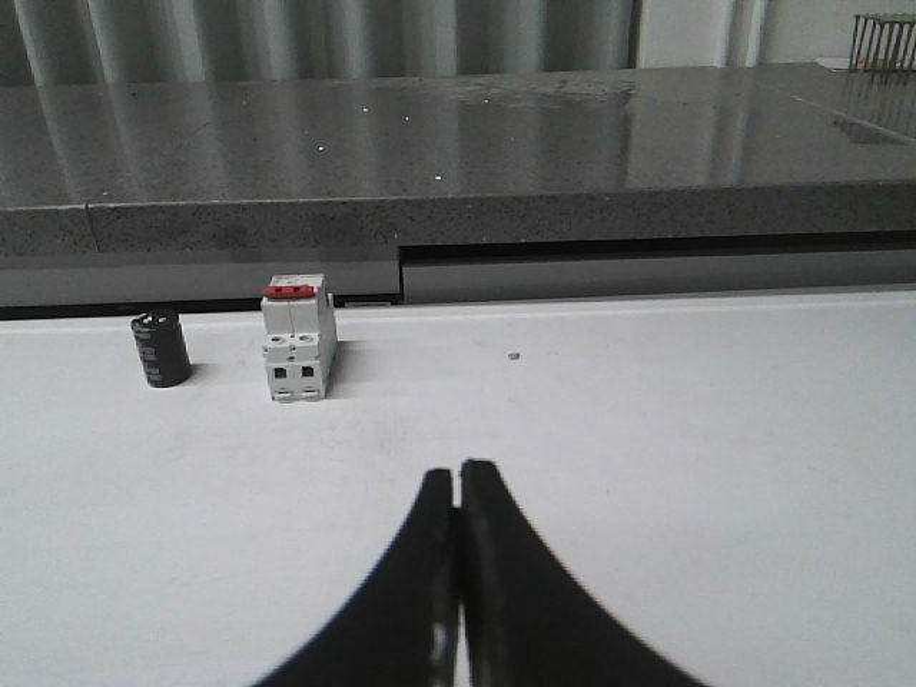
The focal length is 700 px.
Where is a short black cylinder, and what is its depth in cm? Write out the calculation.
Pixel: (163, 348)
Opposite edges: (151, 309), (172, 385)
Size in the image = √((172 - 151)² + (385 - 309)²) = 79 px
True size ≈ 5.3 cm
Depth = focal length · true size / size in the image = 700 · 5.3 / 79 = 47.0 cm
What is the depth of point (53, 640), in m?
0.306
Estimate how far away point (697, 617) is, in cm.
30.9
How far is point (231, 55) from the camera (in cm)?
102.7
